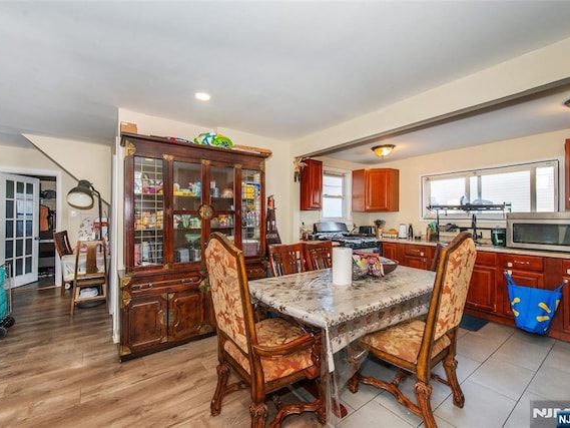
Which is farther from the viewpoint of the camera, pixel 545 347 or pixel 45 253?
pixel 45 253

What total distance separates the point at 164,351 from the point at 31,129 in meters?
3.45

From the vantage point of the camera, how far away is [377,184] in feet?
16.0

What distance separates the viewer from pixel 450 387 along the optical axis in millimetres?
1880

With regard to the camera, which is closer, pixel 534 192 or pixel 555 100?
pixel 555 100

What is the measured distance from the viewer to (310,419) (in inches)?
66.6

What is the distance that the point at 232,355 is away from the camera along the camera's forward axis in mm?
1547

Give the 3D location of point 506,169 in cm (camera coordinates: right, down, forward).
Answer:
(313, -63, 384)

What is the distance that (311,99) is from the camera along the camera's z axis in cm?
252

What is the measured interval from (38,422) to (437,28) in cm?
346

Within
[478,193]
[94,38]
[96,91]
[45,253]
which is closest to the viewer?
[94,38]

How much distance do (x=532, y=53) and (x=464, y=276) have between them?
160 cm

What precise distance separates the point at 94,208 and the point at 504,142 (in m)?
6.81

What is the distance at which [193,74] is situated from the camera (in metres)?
2.05

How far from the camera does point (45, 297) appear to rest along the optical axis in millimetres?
3965

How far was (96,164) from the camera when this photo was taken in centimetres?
412

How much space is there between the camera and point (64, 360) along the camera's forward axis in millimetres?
2273

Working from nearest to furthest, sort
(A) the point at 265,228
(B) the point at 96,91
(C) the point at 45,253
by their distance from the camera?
(B) the point at 96,91 → (A) the point at 265,228 → (C) the point at 45,253

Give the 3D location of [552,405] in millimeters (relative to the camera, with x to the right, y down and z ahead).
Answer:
(1821, 1307, 1867)

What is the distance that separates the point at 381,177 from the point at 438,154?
3.11 ft

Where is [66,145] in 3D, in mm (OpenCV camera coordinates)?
(-3384, -1055, 3878)

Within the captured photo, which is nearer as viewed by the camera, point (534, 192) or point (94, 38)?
point (94, 38)

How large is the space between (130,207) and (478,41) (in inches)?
115
